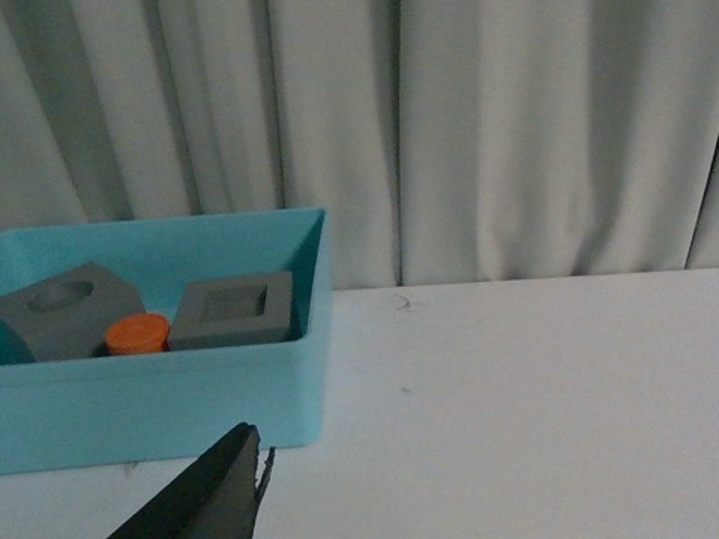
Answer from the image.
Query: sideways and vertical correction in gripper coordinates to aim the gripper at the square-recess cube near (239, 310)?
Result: left 0.161 meters and down 0.181 meters
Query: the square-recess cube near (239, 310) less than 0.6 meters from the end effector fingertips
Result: yep
